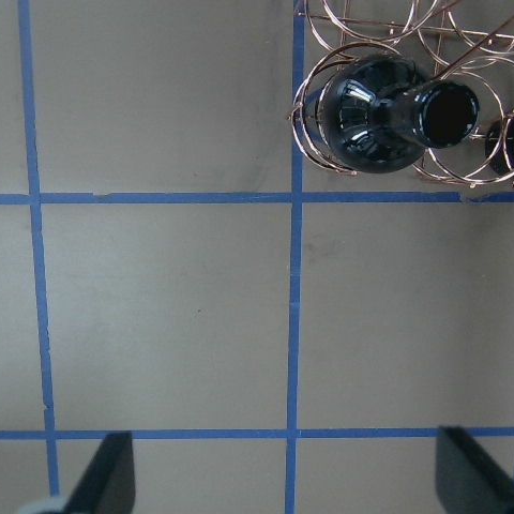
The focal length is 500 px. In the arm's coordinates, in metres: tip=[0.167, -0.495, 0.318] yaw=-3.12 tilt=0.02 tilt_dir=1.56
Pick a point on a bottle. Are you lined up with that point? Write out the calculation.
Bottle: at (383, 112)
Going straight down, the gripper lands at: (258, 280)
Error right in the image ≈ 0.063 m
Error up in the image ≈ 0.121 m
Image right, in the arm's axes = (cos(yaw), sin(yaw)) = (cos(-3.12), sin(-3.12)) = (-1.000, -0.022)
Image up, in the arm's axes = (-sin(yaw), cos(yaw)) = (0.022, -1.000)
Move = error right × image right + error up × image up = 0.063 × (-1.000, -0.022) + 0.121 × (0.022, -1.000) = (-0.060, -0.122) m
Target = tip + move = (0.167, -0.495) + (-0.060, -0.122) = (0.107, -0.617) m
Distance to move = √((-0.060)² + (-0.122)²) = 0.136 m
Lined up (within 0.02 m)? 0.136 ≥ 0.02, so no
